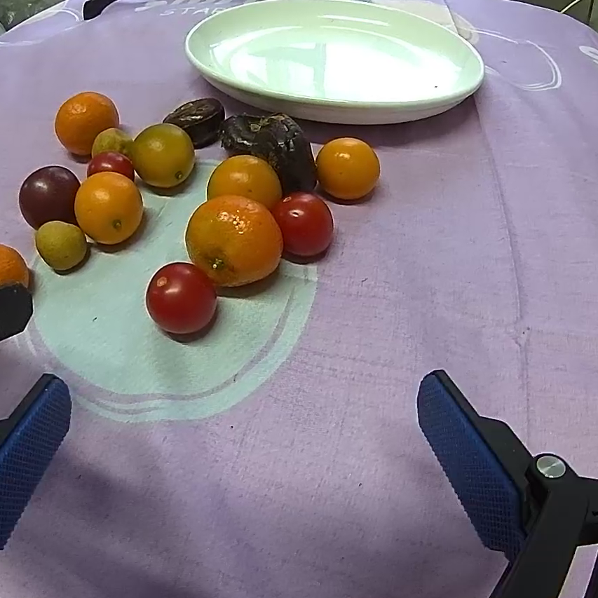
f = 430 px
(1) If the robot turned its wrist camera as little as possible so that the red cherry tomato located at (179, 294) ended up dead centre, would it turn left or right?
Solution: left
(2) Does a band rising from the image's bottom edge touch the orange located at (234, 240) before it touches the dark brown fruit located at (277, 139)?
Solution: yes
